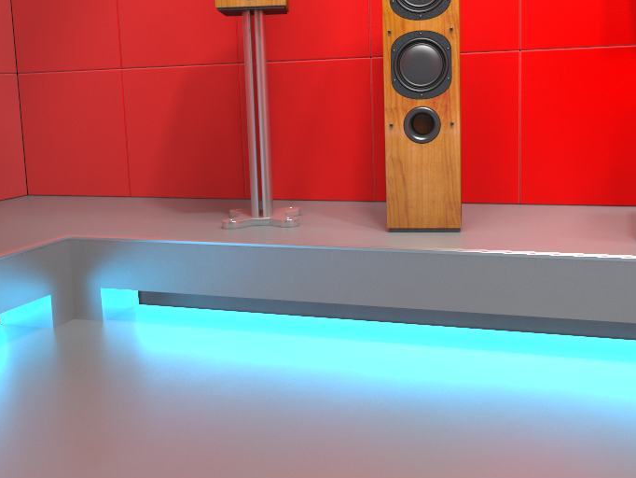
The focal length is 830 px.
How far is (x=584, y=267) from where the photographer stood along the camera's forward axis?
1929 mm

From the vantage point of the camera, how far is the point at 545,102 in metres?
2.64

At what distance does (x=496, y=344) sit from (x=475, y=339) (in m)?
0.07

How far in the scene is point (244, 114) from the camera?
9.90 feet

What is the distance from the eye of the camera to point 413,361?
6.57 feet

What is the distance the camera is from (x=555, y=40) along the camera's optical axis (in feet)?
8.53

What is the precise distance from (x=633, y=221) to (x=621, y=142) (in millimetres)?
349

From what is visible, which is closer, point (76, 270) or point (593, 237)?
point (593, 237)

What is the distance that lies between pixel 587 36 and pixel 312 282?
47.1 inches

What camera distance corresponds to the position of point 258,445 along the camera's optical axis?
1570mm

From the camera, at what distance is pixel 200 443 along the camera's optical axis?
1586 mm

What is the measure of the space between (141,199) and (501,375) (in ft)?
5.78

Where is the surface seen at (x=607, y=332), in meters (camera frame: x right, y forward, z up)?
(0.74, 2.14, -0.24)

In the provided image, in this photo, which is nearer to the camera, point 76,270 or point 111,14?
point 76,270

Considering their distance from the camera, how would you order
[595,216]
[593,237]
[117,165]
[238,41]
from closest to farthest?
[593,237] < [595,216] < [238,41] < [117,165]

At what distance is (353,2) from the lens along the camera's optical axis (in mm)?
2799

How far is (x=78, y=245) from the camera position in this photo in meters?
2.42

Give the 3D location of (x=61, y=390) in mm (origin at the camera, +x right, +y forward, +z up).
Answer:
(-584, 1888, -344)

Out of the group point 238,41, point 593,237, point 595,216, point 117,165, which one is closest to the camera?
point 593,237

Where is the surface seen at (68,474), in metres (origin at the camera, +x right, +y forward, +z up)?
(-0.44, 1.48, -0.42)

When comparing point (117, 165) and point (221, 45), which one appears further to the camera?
point (117, 165)

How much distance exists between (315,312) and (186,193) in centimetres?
98

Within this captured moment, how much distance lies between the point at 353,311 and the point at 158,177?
3.88ft
